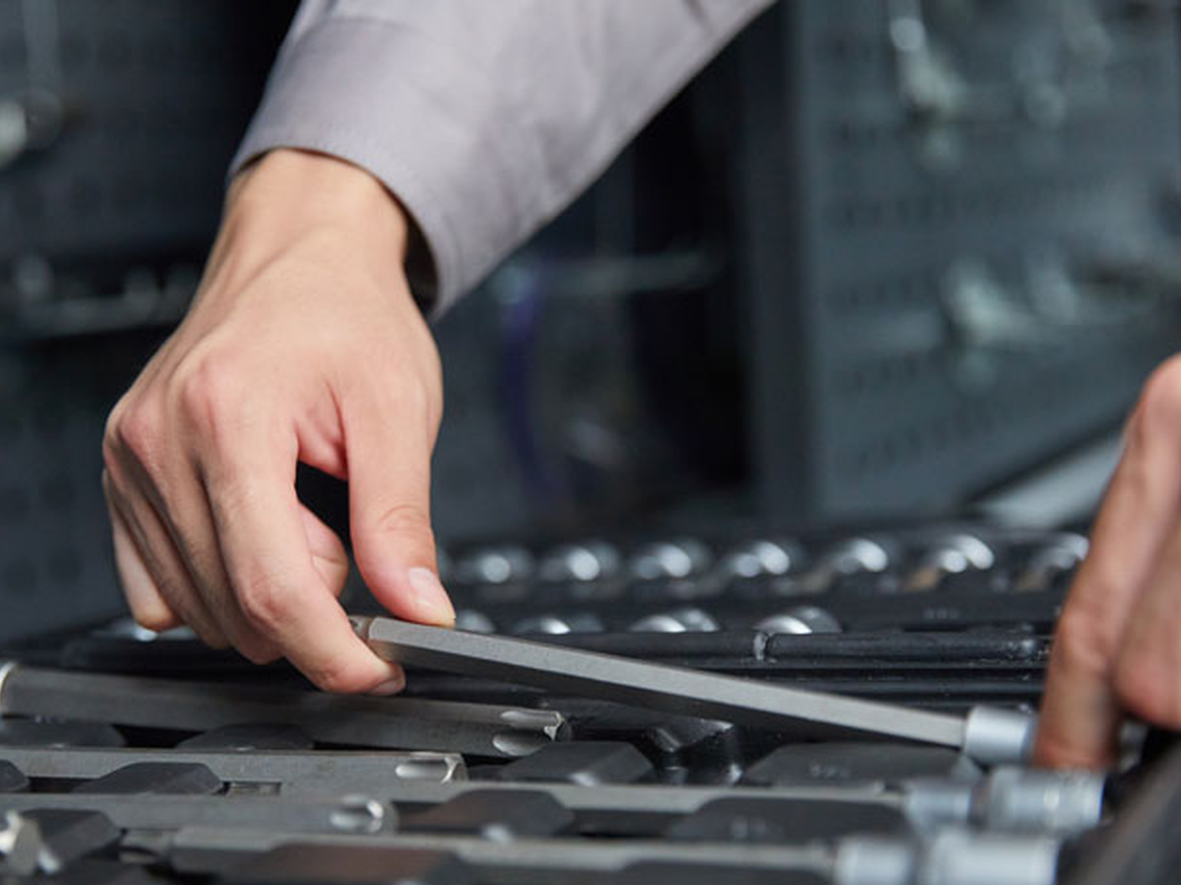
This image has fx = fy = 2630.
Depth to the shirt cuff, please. Maybe 767 millimetres.
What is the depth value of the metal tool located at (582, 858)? Depth: 514 millimetres.
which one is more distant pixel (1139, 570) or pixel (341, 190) Pixel (341, 190) is further.
